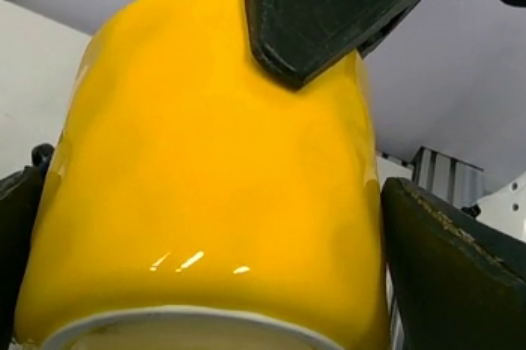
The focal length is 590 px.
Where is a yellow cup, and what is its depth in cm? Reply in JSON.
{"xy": [203, 287], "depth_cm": 9.9}
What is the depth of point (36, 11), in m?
0.95
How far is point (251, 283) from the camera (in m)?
0.10
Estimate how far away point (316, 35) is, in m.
0.14
